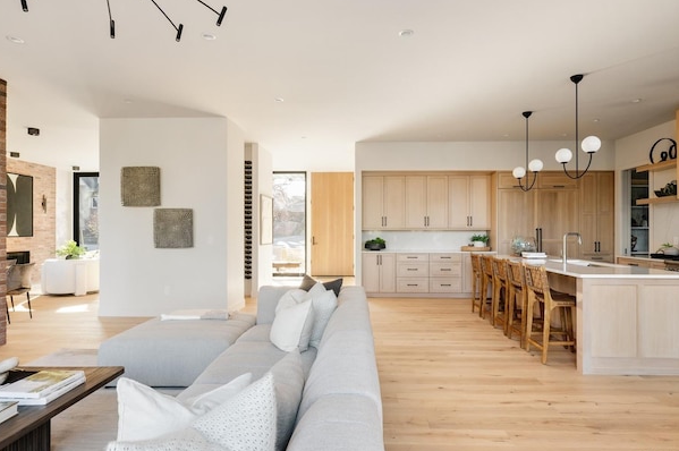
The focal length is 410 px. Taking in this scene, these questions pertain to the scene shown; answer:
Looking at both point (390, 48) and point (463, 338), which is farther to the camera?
point (463, 338)

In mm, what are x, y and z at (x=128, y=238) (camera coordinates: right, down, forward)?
(-2954, 184, 5866)

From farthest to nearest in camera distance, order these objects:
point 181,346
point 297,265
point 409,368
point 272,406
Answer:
point 297,265, point 409,368, point 181,346, point 272,406

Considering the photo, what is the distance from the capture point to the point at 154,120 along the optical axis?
586 cm

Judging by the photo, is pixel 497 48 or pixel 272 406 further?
pixel 497 48

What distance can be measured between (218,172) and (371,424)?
207 inches

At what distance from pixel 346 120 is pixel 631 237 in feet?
17.6

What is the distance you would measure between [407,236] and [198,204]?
3.92 m

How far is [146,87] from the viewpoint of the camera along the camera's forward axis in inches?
180

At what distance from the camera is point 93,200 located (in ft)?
34.5

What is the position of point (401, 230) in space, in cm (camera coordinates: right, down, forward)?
(118, 10, 780)

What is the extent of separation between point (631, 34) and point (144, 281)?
610 centimetres

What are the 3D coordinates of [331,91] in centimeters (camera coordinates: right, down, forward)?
(-9, -149, 462)

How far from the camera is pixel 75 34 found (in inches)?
131

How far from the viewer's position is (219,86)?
14.8 feet

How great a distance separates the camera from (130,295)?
5.85 m

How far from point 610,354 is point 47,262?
345 inches

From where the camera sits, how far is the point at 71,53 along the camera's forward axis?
12.2 feet

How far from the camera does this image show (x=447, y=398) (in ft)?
9.87

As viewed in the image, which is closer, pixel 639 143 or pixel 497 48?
pixel 497 48

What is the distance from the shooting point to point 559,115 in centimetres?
555

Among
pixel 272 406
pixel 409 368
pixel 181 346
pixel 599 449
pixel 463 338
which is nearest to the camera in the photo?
pixel 272 406

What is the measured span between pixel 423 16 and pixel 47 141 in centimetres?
723
